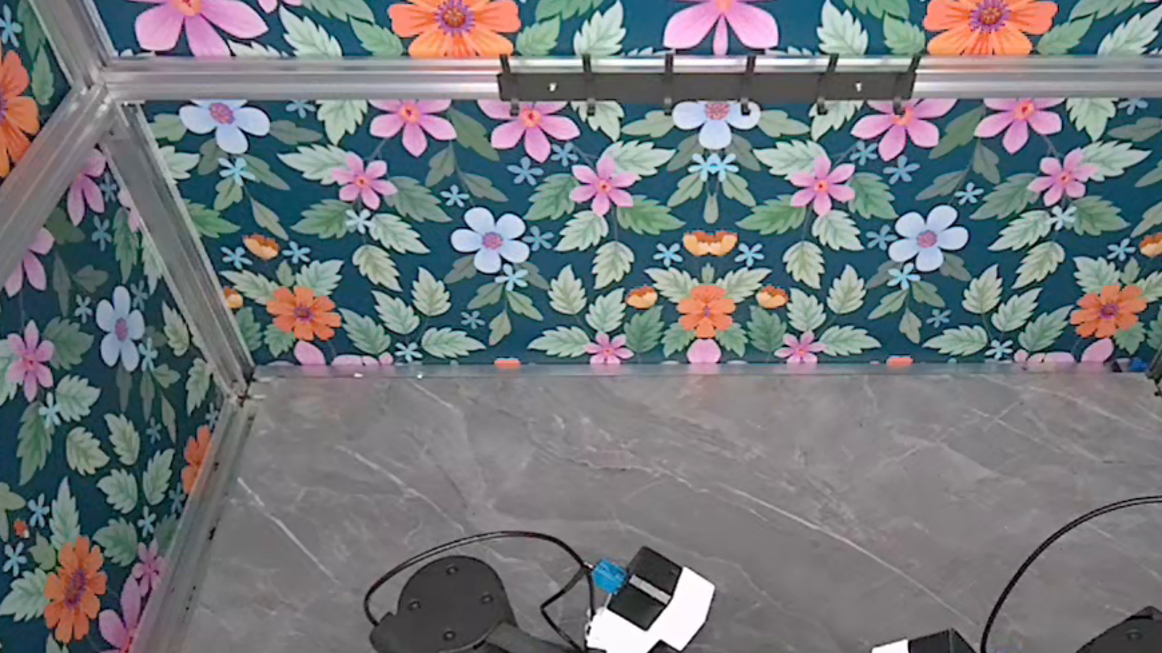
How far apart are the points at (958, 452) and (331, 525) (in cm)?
72.5
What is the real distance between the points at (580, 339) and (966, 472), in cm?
49.4
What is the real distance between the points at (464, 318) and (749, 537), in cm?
44.8
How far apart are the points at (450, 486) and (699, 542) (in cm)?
29.2
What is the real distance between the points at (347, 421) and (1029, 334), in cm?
84.9
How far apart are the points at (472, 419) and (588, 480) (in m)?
0.178
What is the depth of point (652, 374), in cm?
125.1
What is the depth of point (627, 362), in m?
1.263
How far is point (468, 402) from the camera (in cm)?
120.6
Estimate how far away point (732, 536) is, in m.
1.081
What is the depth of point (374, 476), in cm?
113.5
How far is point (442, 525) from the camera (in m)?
1.086
